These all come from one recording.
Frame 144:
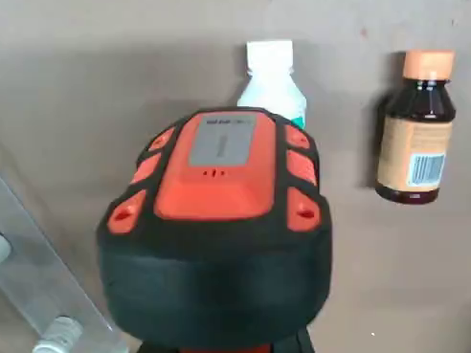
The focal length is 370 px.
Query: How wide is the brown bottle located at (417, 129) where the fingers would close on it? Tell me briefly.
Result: Close to 4.0 cm.
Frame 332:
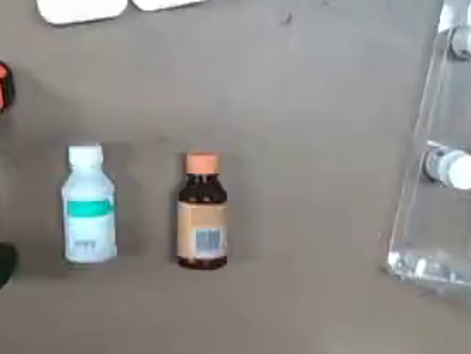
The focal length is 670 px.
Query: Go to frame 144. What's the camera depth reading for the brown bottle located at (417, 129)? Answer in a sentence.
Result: That's 23.5 cm.
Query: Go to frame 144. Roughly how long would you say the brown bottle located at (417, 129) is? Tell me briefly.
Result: Around 9.7 cm, longest side.
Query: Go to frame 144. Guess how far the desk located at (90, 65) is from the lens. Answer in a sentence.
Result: I'd say 25.6 cm.
